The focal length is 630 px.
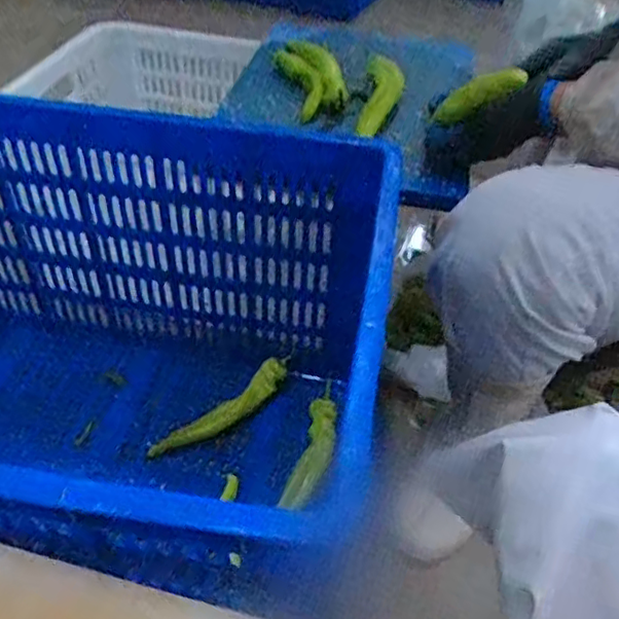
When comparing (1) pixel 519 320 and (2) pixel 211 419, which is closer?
(1) pixel 519 320

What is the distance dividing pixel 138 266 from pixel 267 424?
0.285 meters

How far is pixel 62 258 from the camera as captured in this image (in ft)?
2.868

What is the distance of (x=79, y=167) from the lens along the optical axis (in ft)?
2.530

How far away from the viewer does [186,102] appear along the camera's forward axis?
123.7cm

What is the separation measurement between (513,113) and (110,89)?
0.824m

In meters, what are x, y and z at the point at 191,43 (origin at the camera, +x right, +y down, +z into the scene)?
(-0.216, -0.489, 1.151)

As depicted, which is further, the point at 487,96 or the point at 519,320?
the point at 487,96

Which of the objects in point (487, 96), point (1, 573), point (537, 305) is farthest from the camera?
point (487, 96)

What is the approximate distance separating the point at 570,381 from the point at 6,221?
0.825 metres

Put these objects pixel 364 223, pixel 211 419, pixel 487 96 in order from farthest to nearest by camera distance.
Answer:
pixel 211 419 → pixel 364 223 → pixel 487 96

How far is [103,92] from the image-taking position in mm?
1197

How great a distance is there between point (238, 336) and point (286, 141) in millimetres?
314

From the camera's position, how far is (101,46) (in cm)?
114.2

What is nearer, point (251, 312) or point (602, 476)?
point (602, 476)

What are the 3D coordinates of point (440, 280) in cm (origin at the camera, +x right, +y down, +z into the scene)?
(12.0, -2.7, 57.5)

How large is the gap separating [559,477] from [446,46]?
88.3 centimetres

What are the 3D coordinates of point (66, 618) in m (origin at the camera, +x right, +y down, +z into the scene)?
(-0.147, 0.187, 0.379)

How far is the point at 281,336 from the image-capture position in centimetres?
90.3

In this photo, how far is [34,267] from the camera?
889 millimetres

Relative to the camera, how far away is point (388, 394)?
0.887 meters

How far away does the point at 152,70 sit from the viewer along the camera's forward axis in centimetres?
120.2

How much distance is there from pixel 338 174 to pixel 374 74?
12.25 inches
